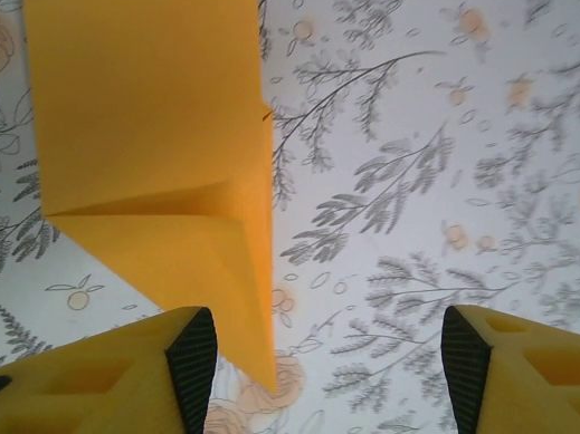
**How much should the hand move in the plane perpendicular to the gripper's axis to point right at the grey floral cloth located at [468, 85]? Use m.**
0.079 to the right / 0.009 up

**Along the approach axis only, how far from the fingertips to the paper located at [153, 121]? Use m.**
0.113

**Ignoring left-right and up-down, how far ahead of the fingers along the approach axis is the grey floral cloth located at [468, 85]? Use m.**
0.163

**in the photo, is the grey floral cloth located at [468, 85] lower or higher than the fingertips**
higher

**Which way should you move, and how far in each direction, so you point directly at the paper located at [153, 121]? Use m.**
0.076 to the left / 0.006 up

